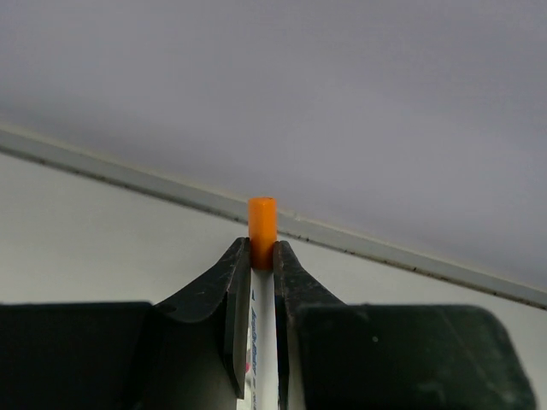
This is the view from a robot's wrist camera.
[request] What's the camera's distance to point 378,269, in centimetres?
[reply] 45.3 cm
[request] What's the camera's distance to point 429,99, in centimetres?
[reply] 27.8 cm
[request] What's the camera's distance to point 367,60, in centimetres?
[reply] 25.8 cm
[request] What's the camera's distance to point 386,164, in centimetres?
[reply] 35.2 cm
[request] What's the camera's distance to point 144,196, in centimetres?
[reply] 41.1 cm
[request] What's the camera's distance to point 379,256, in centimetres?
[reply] 46.5 cm
